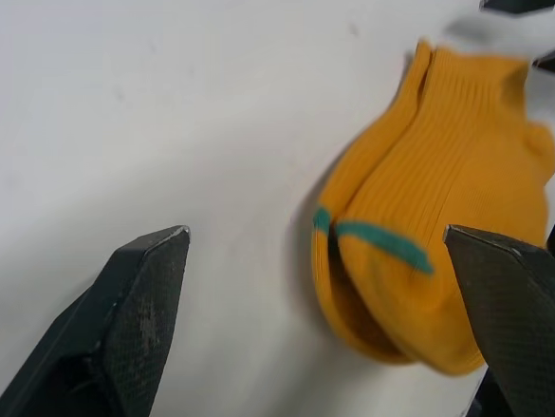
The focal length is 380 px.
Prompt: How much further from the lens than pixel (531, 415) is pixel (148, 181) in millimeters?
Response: 53mm

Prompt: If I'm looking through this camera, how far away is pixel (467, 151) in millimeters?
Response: 174mm

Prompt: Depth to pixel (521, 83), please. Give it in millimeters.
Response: 230mm

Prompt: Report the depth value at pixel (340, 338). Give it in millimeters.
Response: 121mm

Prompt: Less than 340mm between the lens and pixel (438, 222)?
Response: Yep

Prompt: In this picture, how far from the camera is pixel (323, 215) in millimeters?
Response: 133mm

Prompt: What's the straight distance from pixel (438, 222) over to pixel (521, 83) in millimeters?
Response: 156mm

